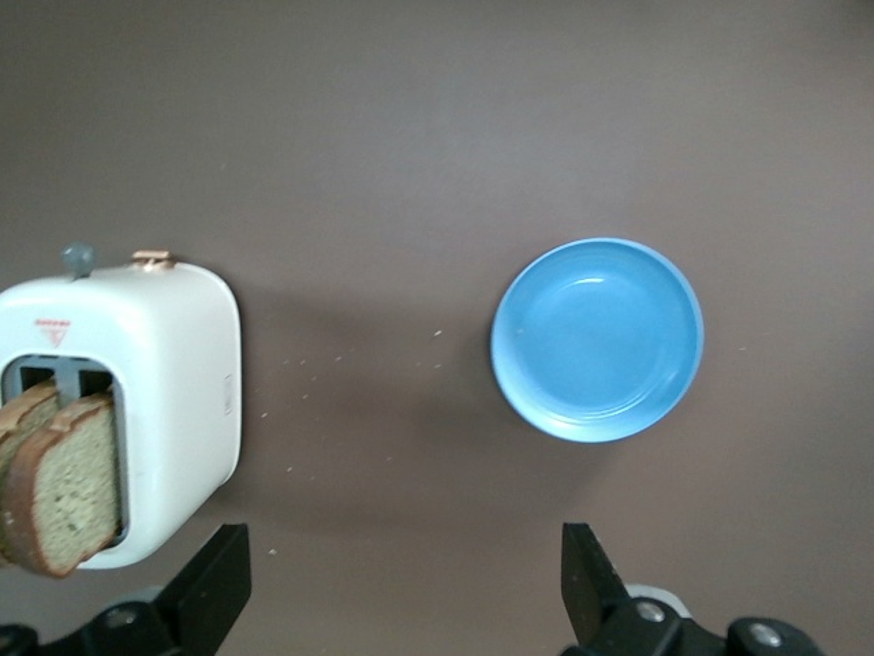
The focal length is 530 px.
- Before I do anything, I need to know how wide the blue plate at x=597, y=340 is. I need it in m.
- 0.200m.
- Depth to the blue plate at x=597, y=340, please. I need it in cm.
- 51.9cm.
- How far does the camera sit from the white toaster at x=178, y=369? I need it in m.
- 0.405m.
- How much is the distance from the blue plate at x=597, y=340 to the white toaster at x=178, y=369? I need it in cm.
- 37.4cm.
